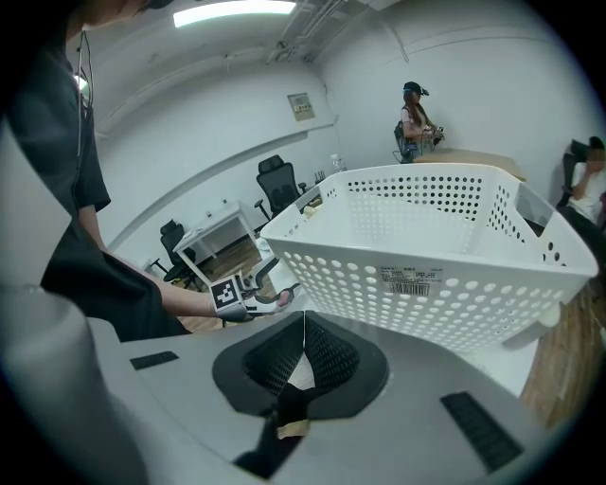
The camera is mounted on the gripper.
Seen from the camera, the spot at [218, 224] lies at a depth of 1.6 meters.
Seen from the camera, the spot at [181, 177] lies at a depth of 1.8 meters.
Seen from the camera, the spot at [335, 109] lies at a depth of 2.3 meters.
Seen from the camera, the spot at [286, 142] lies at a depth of 2.4 meters.
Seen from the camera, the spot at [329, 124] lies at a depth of 2.5 meters.
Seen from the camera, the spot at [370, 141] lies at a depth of 2.2 meters.
